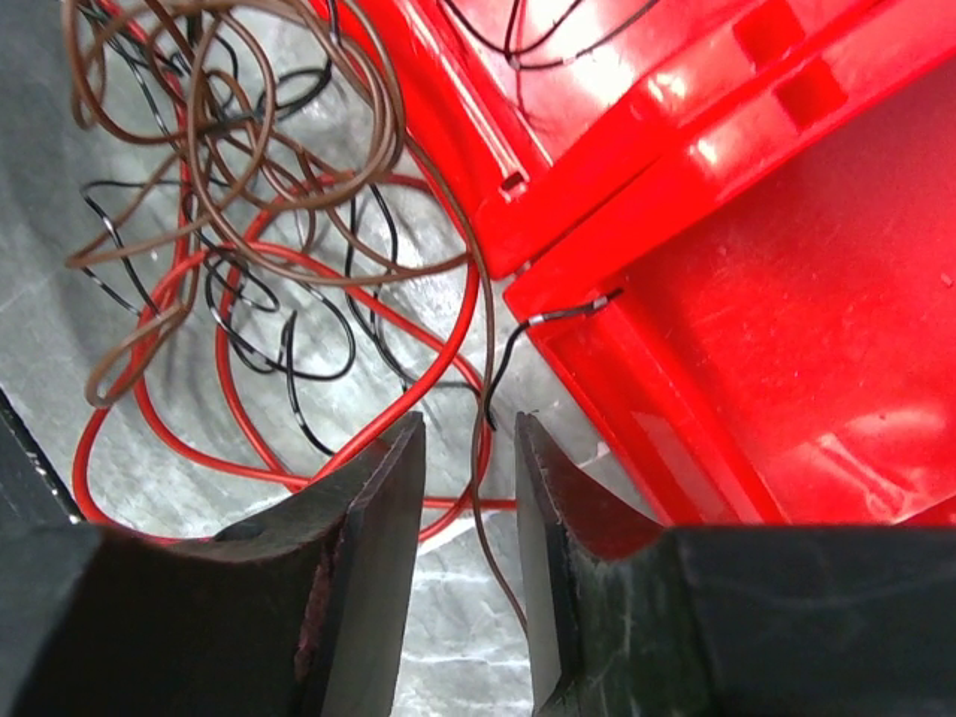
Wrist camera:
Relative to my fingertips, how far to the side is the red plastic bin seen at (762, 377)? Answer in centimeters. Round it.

right 8 cm

